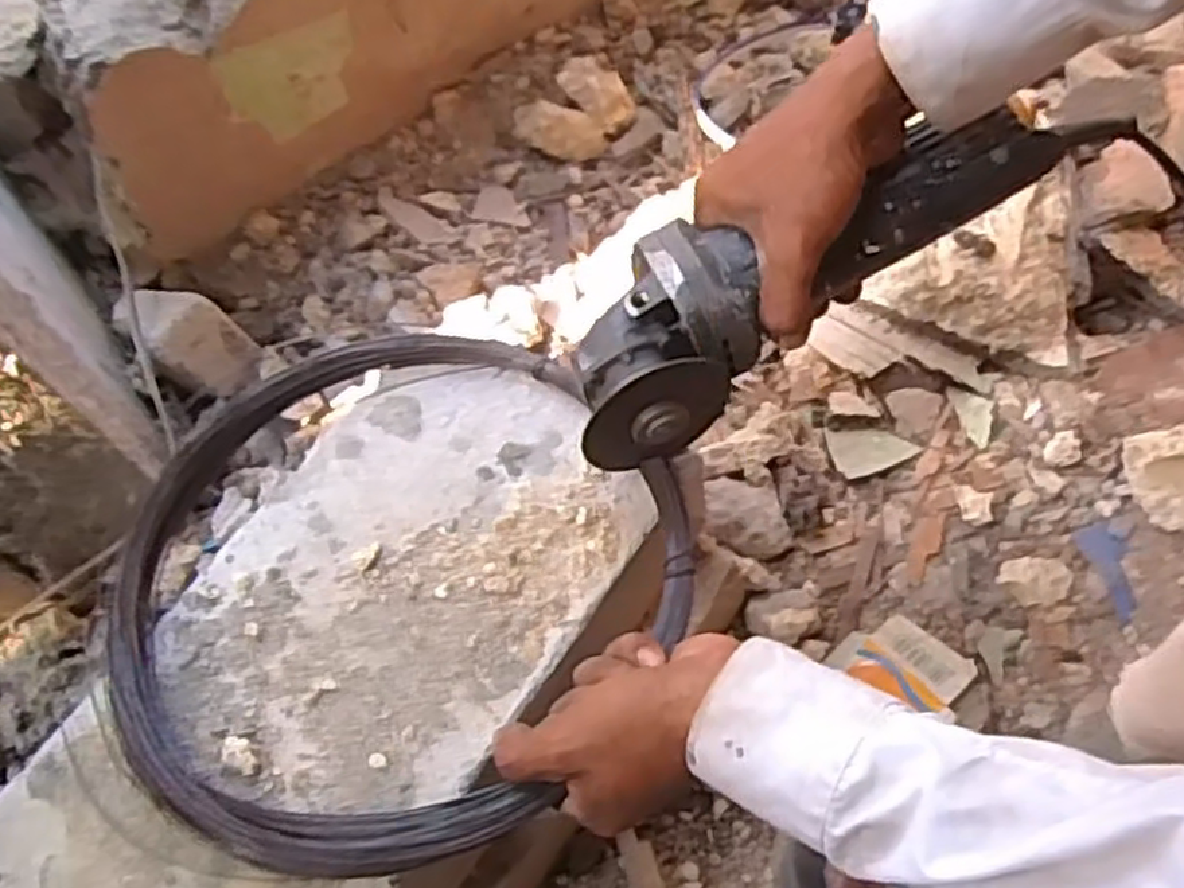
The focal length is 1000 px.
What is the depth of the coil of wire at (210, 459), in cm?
51.0
